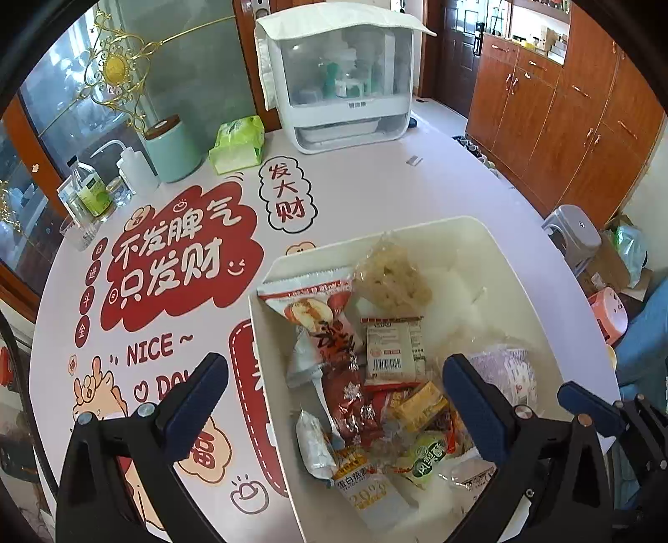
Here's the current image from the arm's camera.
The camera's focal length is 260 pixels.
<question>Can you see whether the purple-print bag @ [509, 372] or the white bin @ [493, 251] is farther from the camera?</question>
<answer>the white bin</answer>
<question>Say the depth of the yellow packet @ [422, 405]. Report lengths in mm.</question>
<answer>roughly 188 mm</answer>
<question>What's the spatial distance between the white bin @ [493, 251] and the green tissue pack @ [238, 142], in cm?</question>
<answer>roughly 45.1 cm</answer>
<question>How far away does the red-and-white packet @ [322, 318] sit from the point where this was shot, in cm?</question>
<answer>roughly 21.7 cm</answer>
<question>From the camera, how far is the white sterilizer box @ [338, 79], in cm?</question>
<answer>roughly 34.6 cm</answer>
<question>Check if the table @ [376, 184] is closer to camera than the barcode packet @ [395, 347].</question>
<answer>nope</answer>
